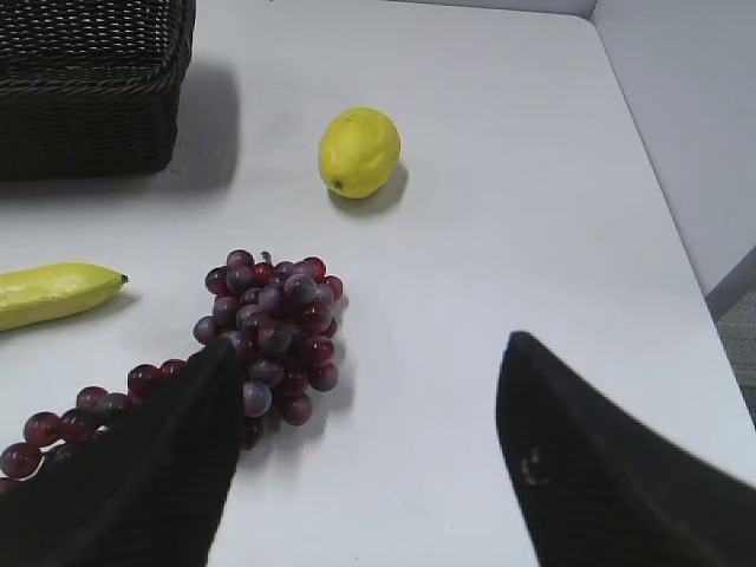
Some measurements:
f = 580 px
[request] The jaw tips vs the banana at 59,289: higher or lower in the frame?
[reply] lower
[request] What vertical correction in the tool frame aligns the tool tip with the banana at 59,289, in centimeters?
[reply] 9.1 cm down
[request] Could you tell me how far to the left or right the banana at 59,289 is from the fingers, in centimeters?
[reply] 19.0 cm left
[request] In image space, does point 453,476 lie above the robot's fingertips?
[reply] no
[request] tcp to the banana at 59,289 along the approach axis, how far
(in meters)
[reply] 0.226 m
